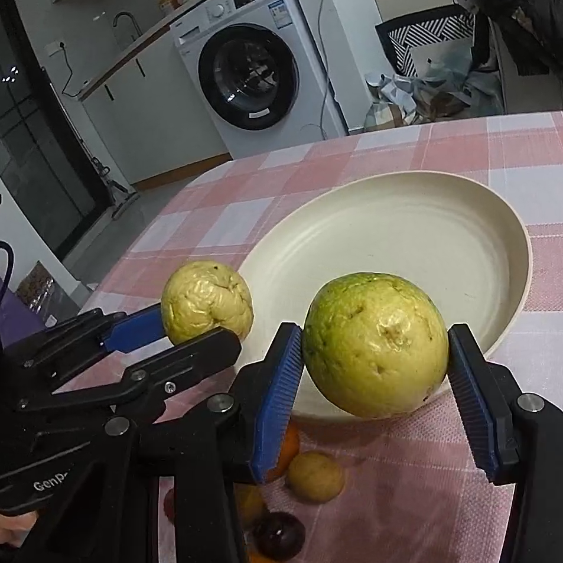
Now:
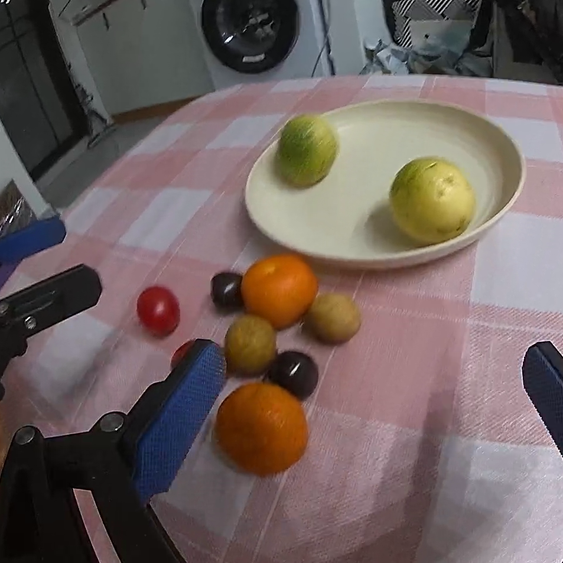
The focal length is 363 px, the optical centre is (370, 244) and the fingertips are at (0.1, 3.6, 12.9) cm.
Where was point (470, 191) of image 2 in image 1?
[435, 337]
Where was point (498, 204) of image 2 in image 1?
[507, 301]
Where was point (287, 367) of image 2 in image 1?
[269, 535]
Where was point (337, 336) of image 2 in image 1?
[319, 498]
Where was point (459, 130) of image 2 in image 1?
[456, 203]
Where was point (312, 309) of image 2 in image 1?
[289, 478]
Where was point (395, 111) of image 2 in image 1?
[384, 189]
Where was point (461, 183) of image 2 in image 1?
[418, 330]
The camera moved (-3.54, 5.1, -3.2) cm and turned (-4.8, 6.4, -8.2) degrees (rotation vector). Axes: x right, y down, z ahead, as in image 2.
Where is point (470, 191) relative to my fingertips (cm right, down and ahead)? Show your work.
Same point in image 1: (435, 337)
Lens distortion: small
With the camera's turn undone = (435, 337) rotated by (4.8, -6.4, 8.2) degrees = (382, 310)
Parallax in y = 310 − 191 = 119 px
Pixels from centre = 310 − 244 = 66 px
Depth = (focal length × move down − pixels from centre × move ahead) / parallax = (363 × 5.1 − 66 × (-3.2)) / 119 = (1851.3 − (-211.2)) / 119 = 2062.5 / 119 = 17.3 cm
Right of the camera ≈ 4.9 cm
Down from the camera ≈ -2.6 cm
Offset = (right, down, depth) − fingertips = (4.9, -2.6, 17.3) − (0.1, 3.6, 12.9) = (4.8, -6.2, 4.4) cm
Between the fingers? no
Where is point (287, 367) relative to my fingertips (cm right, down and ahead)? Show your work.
Same point in image 1: (269, 535)
Lens distortion: too large to triangulate
Depth ≈ 14.9 cm
Right of the camera ≈ -3.6 cm
Down from the camera ≈ 5.4 cm
Offset = (right, down, depth) − fingertips = (-3.6, 5.4, 14.9) − (0.1, 3.6, 12.9) = (-3.7, 1.8, 2.0) cm
Between the fingers? no
